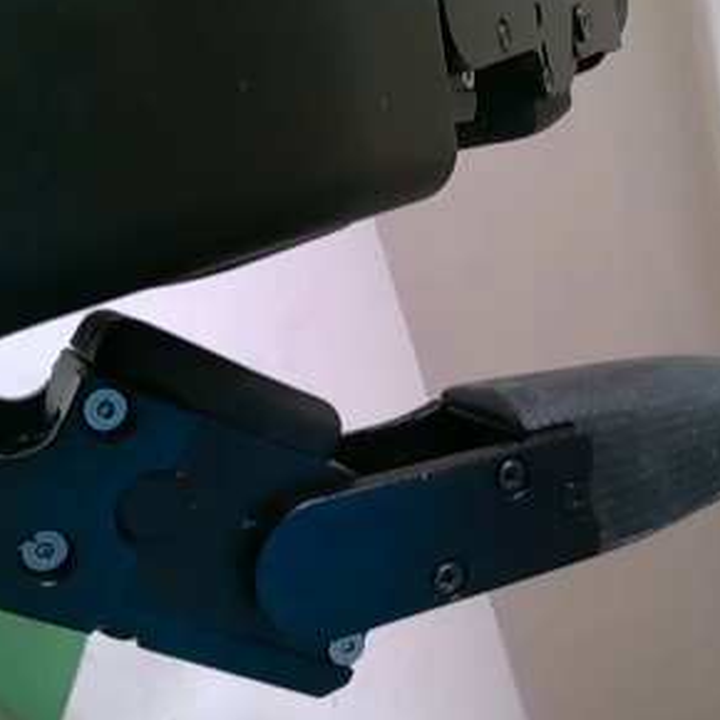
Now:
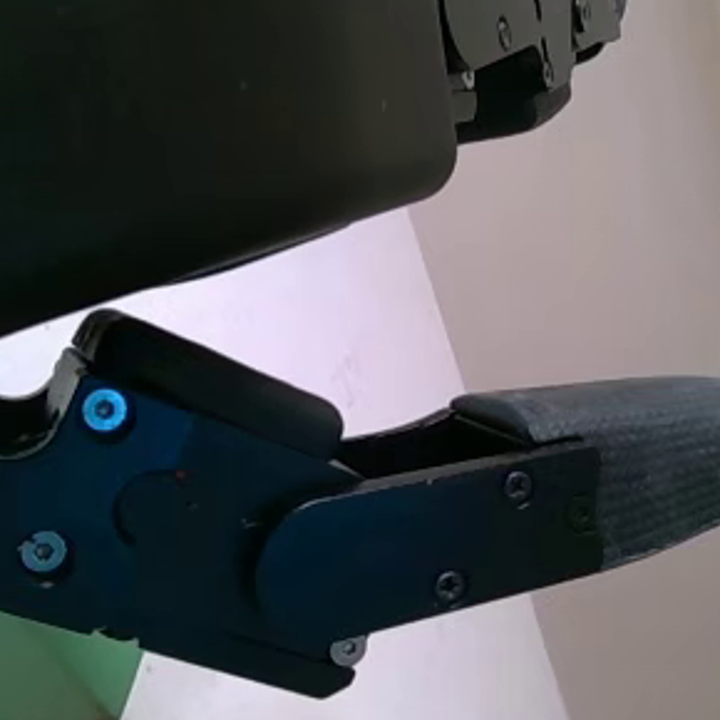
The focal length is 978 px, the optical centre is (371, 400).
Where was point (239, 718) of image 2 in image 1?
[181, 695]
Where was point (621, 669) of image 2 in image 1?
[563, 610]
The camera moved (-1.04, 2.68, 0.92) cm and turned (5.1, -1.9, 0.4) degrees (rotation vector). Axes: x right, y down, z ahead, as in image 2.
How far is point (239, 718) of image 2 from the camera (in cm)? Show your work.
In image 1: (181, 695)
Lens distortion: small
Without the rotation = (181, 695) rotated by (-5.1, 1.9, -0.4) degrees = (211, 792)
Shift in y = 792 - 718 = 74 px
Pixels from centre = 792 - 400 = 392 px
Depth = (focal length × move down - pixels from centre × move ahead) / shift = (978 × 2.68 - 392 × 0.92) / 74 = (2621.04 - 360.64) / 74 = 2260.4 / 74 = 30.5 cm
